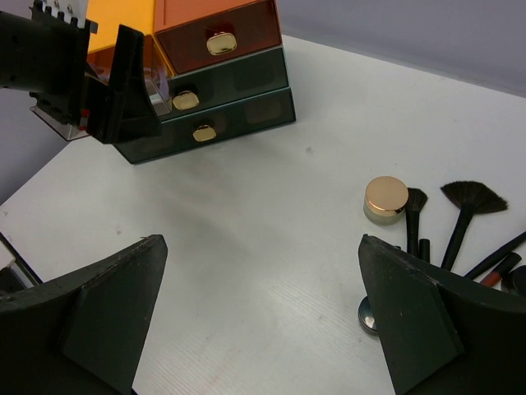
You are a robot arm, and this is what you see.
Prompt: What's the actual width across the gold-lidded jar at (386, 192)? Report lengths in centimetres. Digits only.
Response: 5.3

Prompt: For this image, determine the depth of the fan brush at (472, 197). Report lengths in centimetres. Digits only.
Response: 45.0

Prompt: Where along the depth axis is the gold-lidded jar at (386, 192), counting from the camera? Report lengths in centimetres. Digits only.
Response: 43.8

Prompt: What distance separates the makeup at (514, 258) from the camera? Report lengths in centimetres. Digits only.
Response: 39.6

